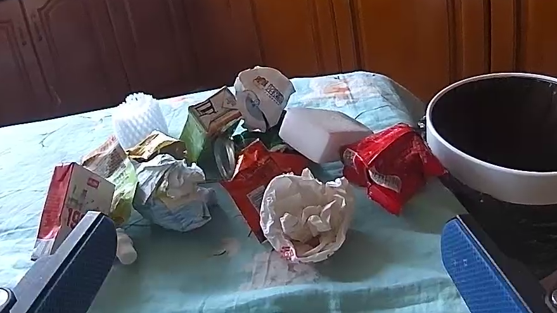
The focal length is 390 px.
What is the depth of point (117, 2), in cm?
152.1
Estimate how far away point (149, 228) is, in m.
0.317
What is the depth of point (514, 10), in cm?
67.5
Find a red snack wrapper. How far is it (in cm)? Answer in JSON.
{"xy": [393, 163], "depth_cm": 28.2}
